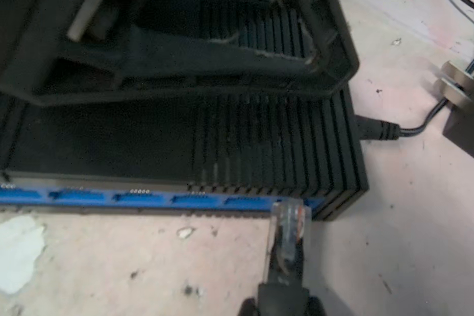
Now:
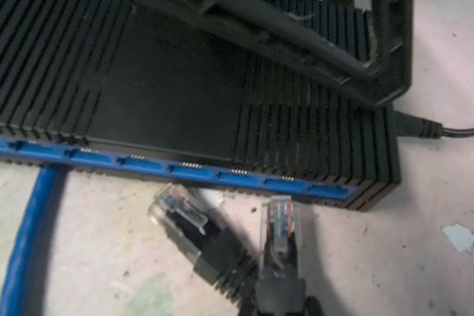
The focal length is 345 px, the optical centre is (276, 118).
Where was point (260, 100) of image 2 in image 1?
moved
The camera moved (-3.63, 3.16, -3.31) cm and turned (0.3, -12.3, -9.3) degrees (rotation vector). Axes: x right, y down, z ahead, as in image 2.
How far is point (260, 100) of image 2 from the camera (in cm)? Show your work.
In image 1: it moved, so can't triangulate
Depth ~ 11.1 cm
